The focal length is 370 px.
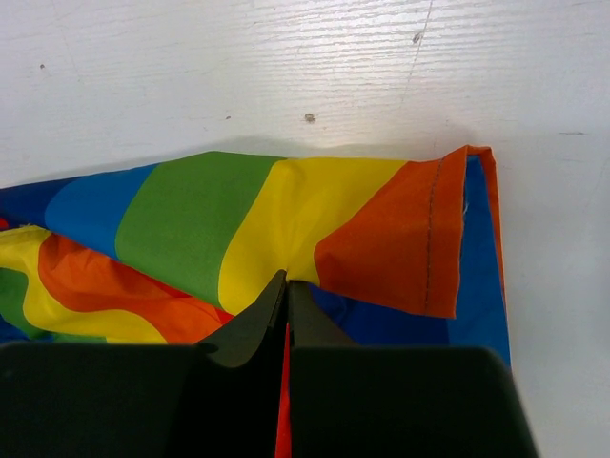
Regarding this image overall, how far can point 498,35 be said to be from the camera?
189 millimetres

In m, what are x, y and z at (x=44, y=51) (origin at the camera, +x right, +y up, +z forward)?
(-0.189, 0.133, 0.267)

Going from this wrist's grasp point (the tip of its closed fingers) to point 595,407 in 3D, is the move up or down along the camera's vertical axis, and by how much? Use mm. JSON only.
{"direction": "down", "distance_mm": 96}

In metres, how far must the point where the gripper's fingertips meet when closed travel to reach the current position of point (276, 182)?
0.07

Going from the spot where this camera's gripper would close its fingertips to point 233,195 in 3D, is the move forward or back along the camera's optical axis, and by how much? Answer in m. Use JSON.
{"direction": "forward", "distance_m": 0.054}

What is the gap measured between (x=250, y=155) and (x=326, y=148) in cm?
5.0

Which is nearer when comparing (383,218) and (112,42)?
(383,218)

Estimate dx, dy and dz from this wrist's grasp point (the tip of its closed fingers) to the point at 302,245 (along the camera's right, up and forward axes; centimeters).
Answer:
(0.5, 1.2, 1.9)

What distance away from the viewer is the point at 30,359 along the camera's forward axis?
1.28 inches

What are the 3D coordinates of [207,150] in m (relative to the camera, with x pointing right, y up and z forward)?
(-0.068, 0.058, 0.257)

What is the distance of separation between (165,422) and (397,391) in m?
0.02

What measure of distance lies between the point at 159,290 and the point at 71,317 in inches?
2.94

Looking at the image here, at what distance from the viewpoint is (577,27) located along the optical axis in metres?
0.18

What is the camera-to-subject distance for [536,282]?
22.5cm

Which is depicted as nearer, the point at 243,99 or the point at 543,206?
the point at 543,206

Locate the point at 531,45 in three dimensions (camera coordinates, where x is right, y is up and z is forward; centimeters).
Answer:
(11.4, 9.6, 18.6)

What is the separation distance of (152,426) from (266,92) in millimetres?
228

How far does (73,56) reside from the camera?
0.858ft

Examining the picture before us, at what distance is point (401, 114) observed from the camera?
21.4 cm

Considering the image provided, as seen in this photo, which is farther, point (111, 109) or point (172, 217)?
point (111, 109)

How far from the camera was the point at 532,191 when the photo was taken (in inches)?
8.21

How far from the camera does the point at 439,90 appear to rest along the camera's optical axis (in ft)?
0.67

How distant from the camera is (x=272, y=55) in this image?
0.733 feet

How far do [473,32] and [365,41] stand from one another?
0.183ft

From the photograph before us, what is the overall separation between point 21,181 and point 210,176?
0.693ft

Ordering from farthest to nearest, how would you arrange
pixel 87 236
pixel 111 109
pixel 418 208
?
pixel 111 109 > pixel 87 236 > pixel 418 208

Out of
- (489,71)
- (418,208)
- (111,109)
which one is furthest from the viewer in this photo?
(111,109)
